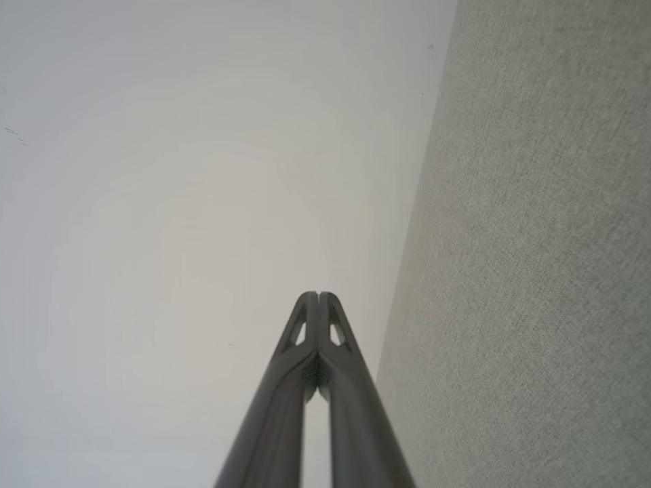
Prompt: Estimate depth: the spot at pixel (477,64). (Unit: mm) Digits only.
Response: 254

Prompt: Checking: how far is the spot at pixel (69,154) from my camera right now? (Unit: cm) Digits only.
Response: 45.8

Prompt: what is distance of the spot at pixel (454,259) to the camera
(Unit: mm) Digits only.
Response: 282

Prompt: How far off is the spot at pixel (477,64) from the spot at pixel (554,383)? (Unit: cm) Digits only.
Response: 22.4

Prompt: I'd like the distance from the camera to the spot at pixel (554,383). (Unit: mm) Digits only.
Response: 172

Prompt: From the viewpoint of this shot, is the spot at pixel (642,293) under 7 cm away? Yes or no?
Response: no

